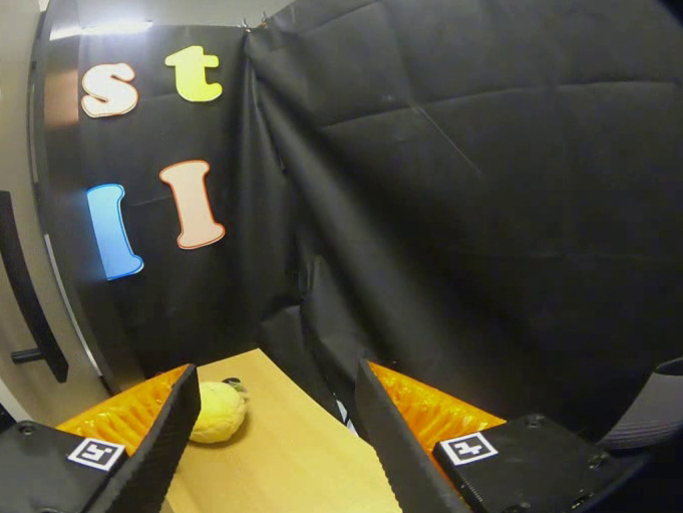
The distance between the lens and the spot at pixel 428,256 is 75 centimetres.
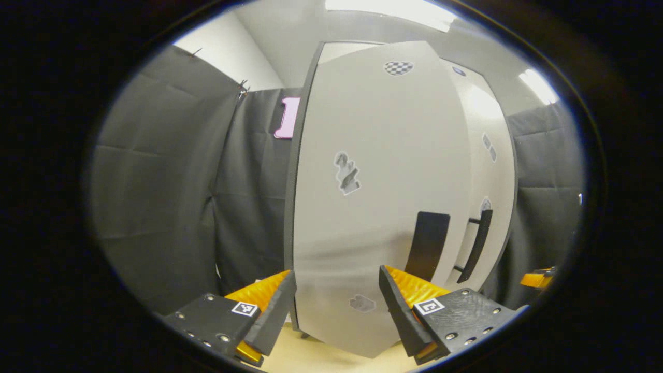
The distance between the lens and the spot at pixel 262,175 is 86 centimetres.
